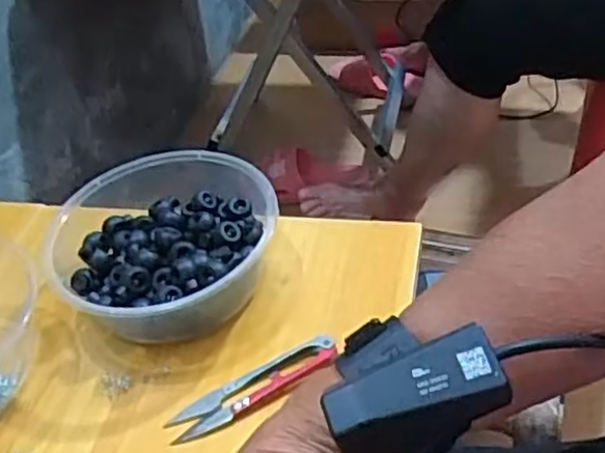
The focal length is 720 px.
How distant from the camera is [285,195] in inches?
50.38

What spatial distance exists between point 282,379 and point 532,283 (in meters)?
0.17

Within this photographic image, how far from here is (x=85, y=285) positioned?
1.529 ft

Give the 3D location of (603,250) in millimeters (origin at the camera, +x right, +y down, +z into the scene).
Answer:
(127, 10, 299)

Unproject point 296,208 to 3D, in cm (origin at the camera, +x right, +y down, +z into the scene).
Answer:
(-1.0, -3.2, 128.9)

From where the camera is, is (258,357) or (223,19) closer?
(258,357)

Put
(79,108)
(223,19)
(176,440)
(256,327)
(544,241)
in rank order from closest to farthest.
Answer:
(544,241) → (176,440) → (256,327) → (79,108) → (223,19)

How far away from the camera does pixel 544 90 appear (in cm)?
136.8

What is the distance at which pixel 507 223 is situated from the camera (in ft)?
1.07

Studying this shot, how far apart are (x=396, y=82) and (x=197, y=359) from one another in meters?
1.06

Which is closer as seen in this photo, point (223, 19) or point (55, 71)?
point (55, 71)

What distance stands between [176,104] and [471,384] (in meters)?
1.19

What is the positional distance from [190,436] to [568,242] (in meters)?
0.23

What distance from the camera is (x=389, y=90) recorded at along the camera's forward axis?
141.3 centimetres

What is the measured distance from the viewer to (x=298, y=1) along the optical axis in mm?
1487

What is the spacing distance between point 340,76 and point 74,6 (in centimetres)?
61.1

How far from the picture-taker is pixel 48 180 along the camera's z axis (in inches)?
41.80

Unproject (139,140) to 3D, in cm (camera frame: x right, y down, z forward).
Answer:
(-28.6, -15.3, 129.4)

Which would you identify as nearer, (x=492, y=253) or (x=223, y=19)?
(x=492, y=253)

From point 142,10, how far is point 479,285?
104.6cm

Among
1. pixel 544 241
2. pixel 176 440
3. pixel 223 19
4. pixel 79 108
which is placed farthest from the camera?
pixel 223 19

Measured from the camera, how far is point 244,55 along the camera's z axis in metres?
1.72

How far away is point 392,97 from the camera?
56.43 inches
